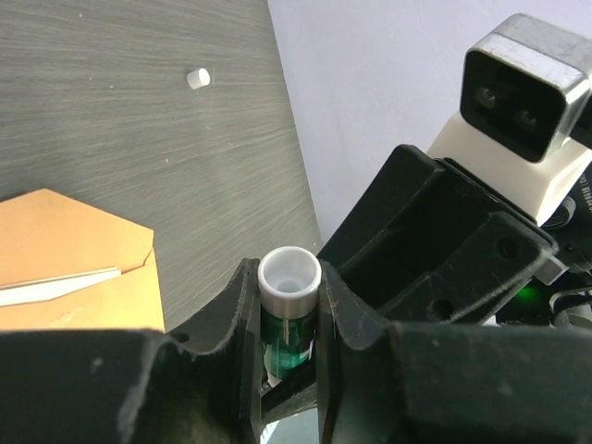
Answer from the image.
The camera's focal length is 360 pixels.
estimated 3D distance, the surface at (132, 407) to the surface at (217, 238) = 44.7 centimetres.
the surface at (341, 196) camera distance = 77.9 centimetres.
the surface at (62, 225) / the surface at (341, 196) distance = 56.9 centimetres.
